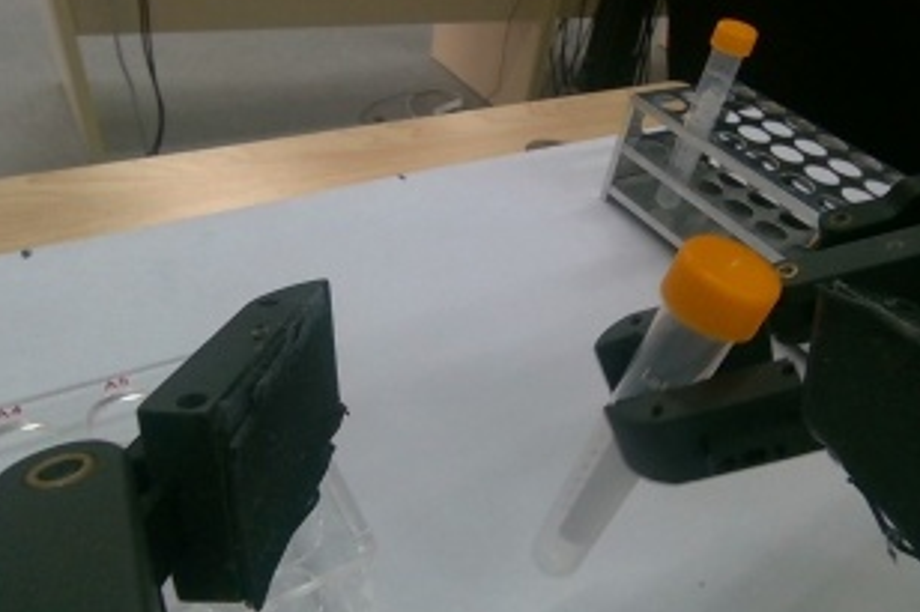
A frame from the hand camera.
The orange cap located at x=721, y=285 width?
Roughly 0.020 m
